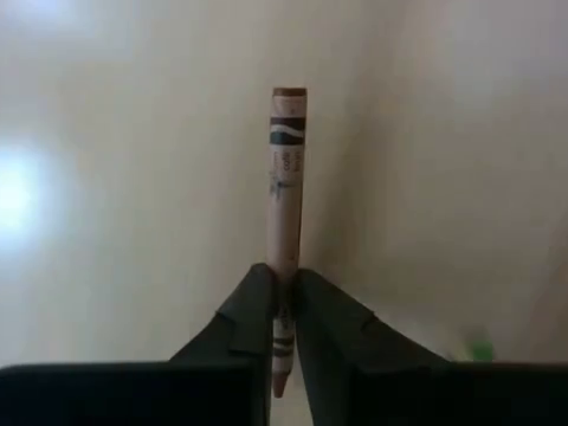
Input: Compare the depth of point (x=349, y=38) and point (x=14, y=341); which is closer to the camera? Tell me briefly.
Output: Point (x=349, y=38), I think.
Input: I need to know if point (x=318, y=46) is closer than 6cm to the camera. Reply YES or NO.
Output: NO
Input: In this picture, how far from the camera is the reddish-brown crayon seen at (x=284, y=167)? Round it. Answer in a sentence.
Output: The camera is 9cm from the reddish-brown crayon seen at (x=284, y=167).
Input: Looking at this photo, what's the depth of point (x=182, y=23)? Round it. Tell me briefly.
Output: About 11cm from the camera.
